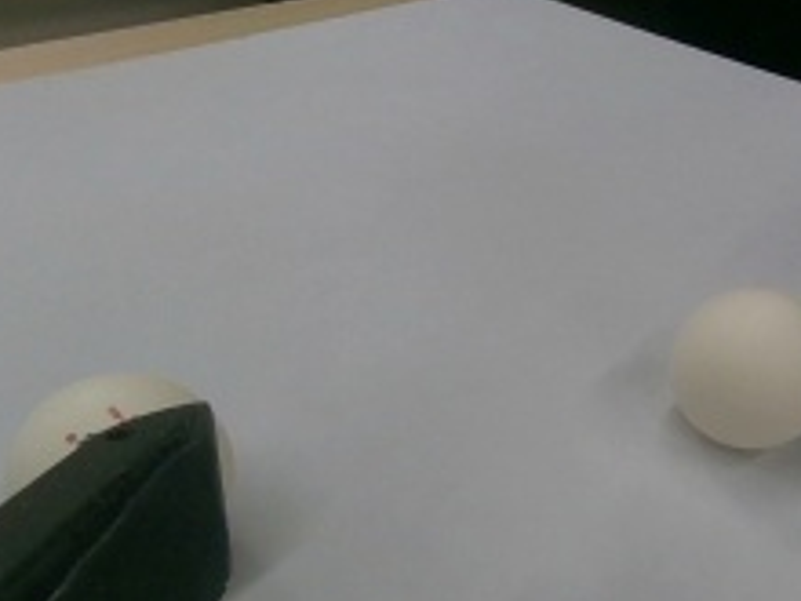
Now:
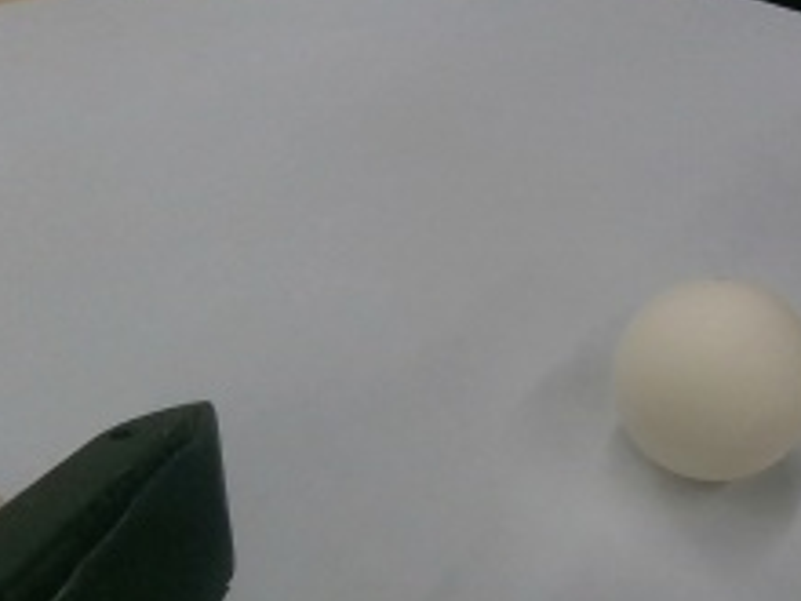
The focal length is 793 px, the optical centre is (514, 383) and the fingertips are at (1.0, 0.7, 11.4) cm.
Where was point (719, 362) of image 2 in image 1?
[759, 348]
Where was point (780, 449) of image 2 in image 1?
out of view
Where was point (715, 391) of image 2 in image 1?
[755, 370]
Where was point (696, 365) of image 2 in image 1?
[740, 350]
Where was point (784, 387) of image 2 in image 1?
out of view
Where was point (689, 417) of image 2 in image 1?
[734, 391]
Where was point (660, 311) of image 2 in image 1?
[711, 310]
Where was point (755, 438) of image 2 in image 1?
[789, 414]
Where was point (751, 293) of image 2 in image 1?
[785, 297]
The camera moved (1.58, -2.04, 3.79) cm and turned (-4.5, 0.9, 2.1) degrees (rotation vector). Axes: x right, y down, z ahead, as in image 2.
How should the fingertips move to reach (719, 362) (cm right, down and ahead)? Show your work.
Same point in image 1: (759, 348)
Lens distortion: small
Corrected for the turn = (759, 348) rotated by (4.5, -0.9, -2.1) degrees = (744, 277)
Parallax in y = 277 - 362 = -85 px
Pixels from centre = 277 - 383 = -106 px
Depth = (focal length × move down - pixels from centre × move ahead) / parallax = (793 × (-2.04) - (-106) × 3.79) / (-85) = (-1617.72 - (-401.74)) / (-85) = -1215.98 / (-85) = 14.3 cm
Right of the camera = (x - centre x) × depth / focal length = (719 - 514) × 14.3 / 793 = 3.7 cm
Down from the camera = (y - centre y) × depth / focal length = (362 - 383) × 14.3 / 793 = -0.4 cm
Offset = (right, down, depth) - fingertips = (3.7, -0.4, 14.3) - (1.0, 0.7, 11.4) = (2.7, -1.1, 2.9) cm
Would closing now pinch that exact spot? no
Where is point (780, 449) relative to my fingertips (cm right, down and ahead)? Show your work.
Same point in image 1: out of view, so can't triangulate
Depth by eye ≈ 14.8 cm
Right of the camera = (x - centre x) × depth / focal length = (780 - 514) × 14.8 / 793 = 5.0 cm
Down from the camera = (y - centre y) × depth / focal length = (449 - 383) × 14.8 / 793 = 1.2 cm
Offset = (right, down, depth) - fingertips = (5.0, 1.2, 14.8) - (1.0, 0.7, 11.4) = (4.0, 0.5, 3.4) cm
Would closing now pinch that exact spot? no
